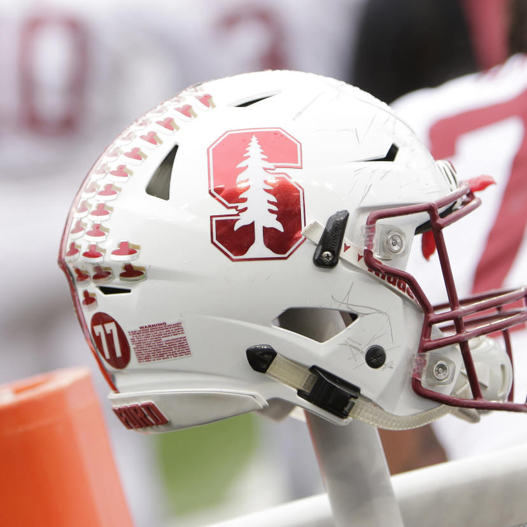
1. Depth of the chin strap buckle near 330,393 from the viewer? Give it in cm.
76.4 centimeters
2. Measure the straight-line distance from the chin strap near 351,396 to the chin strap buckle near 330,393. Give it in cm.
1.5 centimeters
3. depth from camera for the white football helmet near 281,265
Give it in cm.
75.8 centimeters
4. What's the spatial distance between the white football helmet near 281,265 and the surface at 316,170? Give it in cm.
7.1 centimeters
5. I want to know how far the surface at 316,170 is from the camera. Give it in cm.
77.0 centimeters
